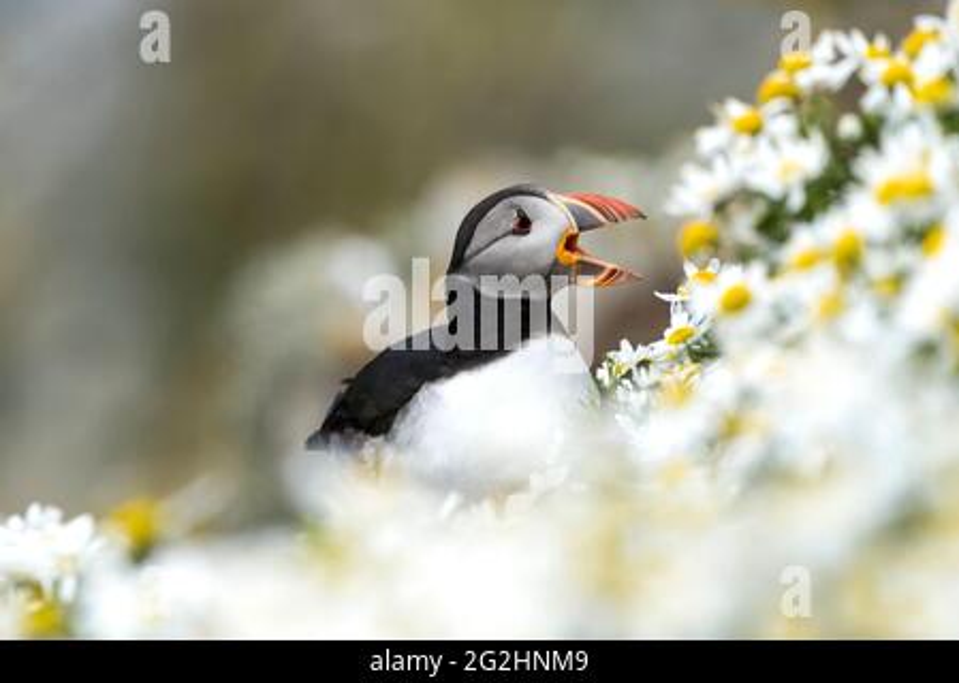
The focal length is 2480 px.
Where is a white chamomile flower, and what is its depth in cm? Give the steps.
Position in the image: (910, 171)
Endpoints: (872, 199), (953, 139)
Size in the image = √((953 - 872)² + (199 - 139)²) = 101 px
Physical size ≈ 4.1 cm
Depth = focal length × physical size / size in the image = 2480 × 4.1 / 101 = 100.7 cm
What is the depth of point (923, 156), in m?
1.017
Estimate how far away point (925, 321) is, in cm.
94.7
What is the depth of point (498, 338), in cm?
147.3
